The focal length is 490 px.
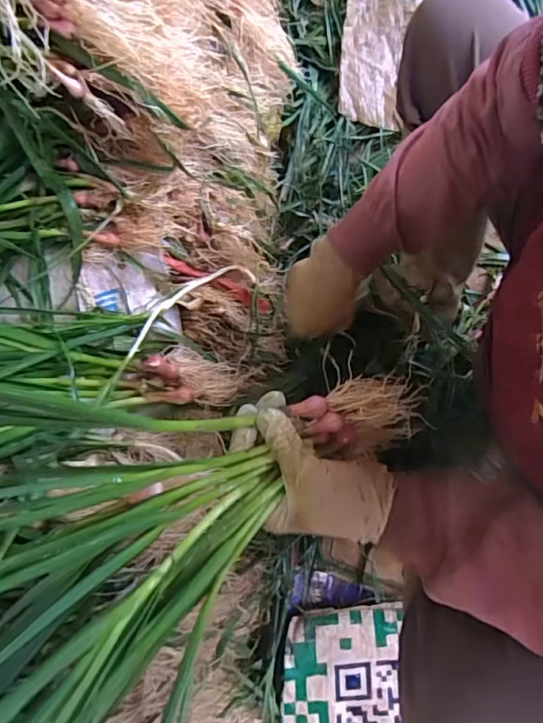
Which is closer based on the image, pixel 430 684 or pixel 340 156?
pixel 430 684

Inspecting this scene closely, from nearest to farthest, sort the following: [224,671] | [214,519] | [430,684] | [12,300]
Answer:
[214,519] → [430,684] → [12,300] → [224,671]

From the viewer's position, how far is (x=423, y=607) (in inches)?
16.43

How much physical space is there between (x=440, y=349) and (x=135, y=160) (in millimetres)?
501

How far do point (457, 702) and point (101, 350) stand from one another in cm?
43.0

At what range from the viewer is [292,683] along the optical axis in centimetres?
68.7

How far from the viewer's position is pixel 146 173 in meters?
0.484

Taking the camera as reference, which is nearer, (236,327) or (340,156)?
(236,327)

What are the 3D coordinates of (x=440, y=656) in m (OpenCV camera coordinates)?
(0.132, 0.223, 0.392)

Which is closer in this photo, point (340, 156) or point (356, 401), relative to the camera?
point (356, 401)

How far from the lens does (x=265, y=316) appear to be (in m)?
0.667

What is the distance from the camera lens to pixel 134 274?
21.20 inches

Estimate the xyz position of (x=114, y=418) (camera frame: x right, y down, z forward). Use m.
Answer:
(-0.107, 0.035, 0.354)

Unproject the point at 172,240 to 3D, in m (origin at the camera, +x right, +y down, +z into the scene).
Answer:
(-0.106, -0.137, 0.533)

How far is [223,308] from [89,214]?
6.96 inches

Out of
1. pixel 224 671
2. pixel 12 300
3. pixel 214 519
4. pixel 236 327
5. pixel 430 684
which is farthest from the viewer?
pixel 224 671

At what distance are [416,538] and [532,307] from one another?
0.557 feet

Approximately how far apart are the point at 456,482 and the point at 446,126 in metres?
0.267

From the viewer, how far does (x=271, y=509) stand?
34.6 cm

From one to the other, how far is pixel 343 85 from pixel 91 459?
0.696 m

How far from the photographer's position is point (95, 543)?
33.9 cm

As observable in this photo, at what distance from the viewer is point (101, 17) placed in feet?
1.200

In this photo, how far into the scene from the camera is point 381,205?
0.386 m
